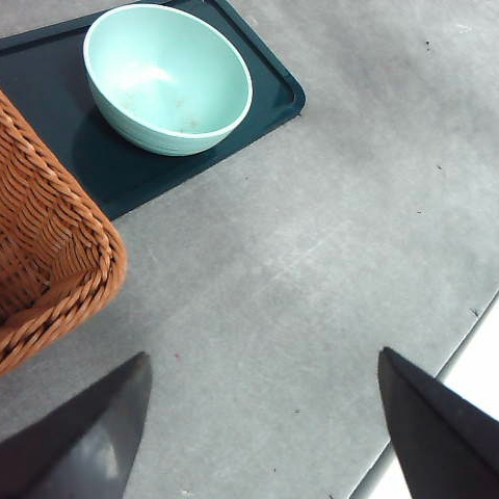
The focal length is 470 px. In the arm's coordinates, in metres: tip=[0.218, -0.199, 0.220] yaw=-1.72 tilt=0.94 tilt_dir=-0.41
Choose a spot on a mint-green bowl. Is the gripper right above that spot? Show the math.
Mint-green bowl: at (169, 80)
Spot straight below the gripper: (158, 460)
Error right in the image ≈ -0.026 m (as if seen from straight overhead; perspective puts the point's pixel right of the landing spot)
Error up in the image ≈ 0.288 m
Image right, in the arm's axes = (cos(yaw), sin(yaw)) = (cos(-1.72), sin(-1.72)) = (-0.149, -0.989)
Image up, in the arm's axes = (-sin(yaw), cos(yaw)) = (0.989, -0.149)
Move = error right × image right + error up × image up = -0.026 × (-0.149, -0.989) + 0.288 × (0.989, -0.149) = (0.289, -0.017) m
New position = tip + move = (0.218, -0.199) + (0.289, -0.017) = (0.507, -0.216) m
Distance to move = √(0.289² + (-0.017)²) = 0.289 m
Lined up (within 0.02 m)? 0.289 ≥ 0.02, so no
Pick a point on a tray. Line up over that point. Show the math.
Tray: at (35, 64)
Spot straight below the gripper: (158, 460)
Error right in the image ≈ -0.125 m
Error up in the image ≈ 0.269 m
Image right, in the arm's axes = (cos(yaw), sin(yaw)) = (cos(-1.72), sin(-1.72)) = (-0.149, -0.989)
Image up, in the arm's axes = (-sin(yaw), cos(yaw)) = (0.989, -0.149)
Move = error right × image right + error up × image up = -0.125 × (-0.149, -0.989) + 0.269 × (0.989, -0.149) = (0.285, 0.084) m
New position = tip + move = (0.218, -0.199) + (0.285, 0.084) = (0.503, -0.115) m
Distance to move = √(0.285² + 0.084²) = 0.297 m
Lined up before the move (within 0.02 m)? 0.297 ≥ 0.02, so no
